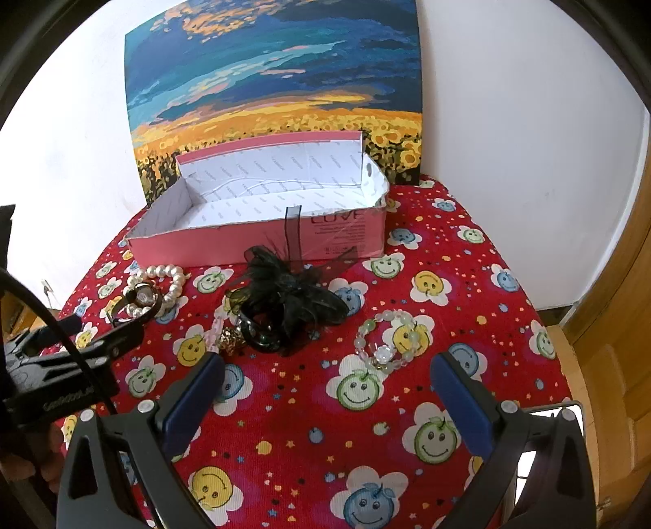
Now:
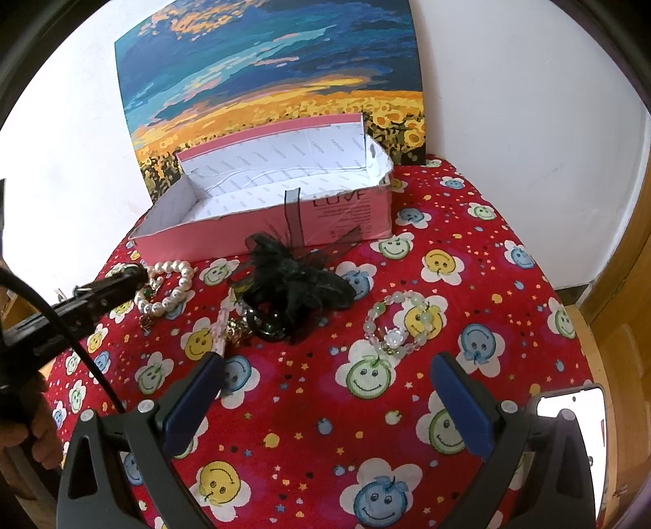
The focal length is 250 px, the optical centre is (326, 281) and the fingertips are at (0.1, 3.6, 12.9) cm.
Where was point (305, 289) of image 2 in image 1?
[301, 304]
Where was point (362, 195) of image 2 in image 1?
[359, 215]
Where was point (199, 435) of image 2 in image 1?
[192, 440]
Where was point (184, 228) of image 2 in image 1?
[181, 234]
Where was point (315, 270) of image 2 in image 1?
[311, 286]
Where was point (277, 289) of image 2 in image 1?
[270, 300]
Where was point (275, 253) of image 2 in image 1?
[273, 267]
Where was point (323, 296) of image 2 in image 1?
[317, 312]
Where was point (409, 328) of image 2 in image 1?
[397, 346]
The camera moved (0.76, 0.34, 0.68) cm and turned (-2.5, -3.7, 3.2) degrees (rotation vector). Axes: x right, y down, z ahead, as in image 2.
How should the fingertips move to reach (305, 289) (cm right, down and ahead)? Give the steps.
In image 1: (301, 304)
Lens distortion: small
With the camera's turn undone = (301, 304) rotated by (2.5, 3.7, -3.2) degrees = (318, 294)
Disparity in x = 318 - 305 = 13 px
Pixels from centre = 318 - 326 = -8 px
Depth = (focal length * move right - pixels from centre * move ahead) / disparity = (250 * 0.76 - (-8) * 0.68) / 13 = (190 - (-5.44)) / 13 = 195.44 / 13 = 15.0 cm
Right of the camera = (x - centre x) * depth / focal length = (305 - 326) * 15.0 / 250 = -1.3 cm
Down from the camera = (y - centre y) * depth / focal length = (289 - 281) * 15.0 / 250 = 0.5 cm
Offset = (right, down, depth) - fingertips = (-1.3, 0.5, 15.0) - (0.1, 3.6, 12.9) = (-1.4, -3.1, 2.1) cm
If I closed now, would that point be between the fingertips? no
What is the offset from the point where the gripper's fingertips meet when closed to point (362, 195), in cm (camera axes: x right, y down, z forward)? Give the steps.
In image 1: (359, 215)
Lens distortion: too large to triangulate
Depth by eye ~ 18.6 cm
Right of the camera ~ 2.8 cm
Down from the camera ~ -6.8 cm
Offset = (right, down, depth) - fingertips = (2.8, -6.8, 18.6) - (0.1, 3.6, 12.9) = (2.7, -10.4, 5.7) cm
If I closed now, would that point be between the fingertips? no
